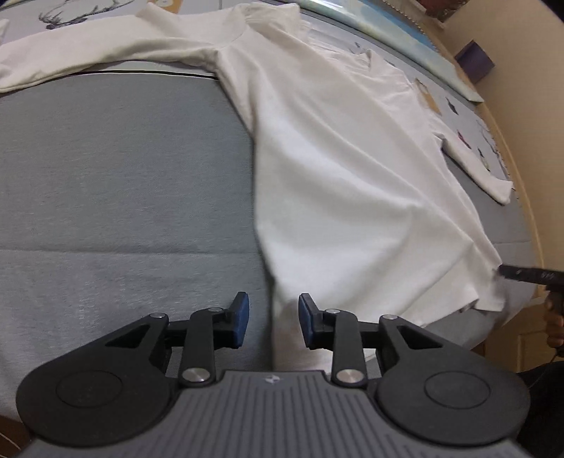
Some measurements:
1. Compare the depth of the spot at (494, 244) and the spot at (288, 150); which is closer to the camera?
The spot at (288, 150).
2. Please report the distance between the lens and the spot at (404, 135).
Roughly 11.1 in.
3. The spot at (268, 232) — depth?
Roughly 7.7 in.
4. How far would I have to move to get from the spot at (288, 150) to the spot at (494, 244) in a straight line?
Roughly 19.3 in.
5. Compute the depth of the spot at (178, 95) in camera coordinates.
Roughly 8.2 in.
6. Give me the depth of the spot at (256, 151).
Roughly 8.5 in.
